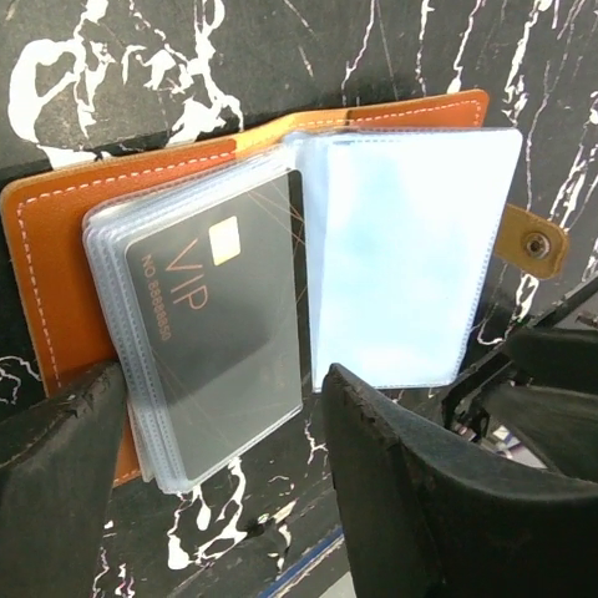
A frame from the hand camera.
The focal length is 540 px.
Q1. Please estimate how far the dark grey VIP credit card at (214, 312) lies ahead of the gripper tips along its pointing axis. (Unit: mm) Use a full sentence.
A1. Ignoring sideways offset, the dark grey VIP credit card at (214, 312) is ahead of the fingertips along the tool axis by 9 millimeters.

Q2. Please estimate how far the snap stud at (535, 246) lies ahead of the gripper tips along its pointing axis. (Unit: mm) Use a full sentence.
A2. Ignoring sideways offset, the snap stud at (535, 246) is ahead of the fingertips along the tool axis by 64 millimeters.

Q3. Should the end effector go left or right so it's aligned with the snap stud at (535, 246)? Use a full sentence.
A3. The snap stud at (535, 246) lies to the gripper's right.

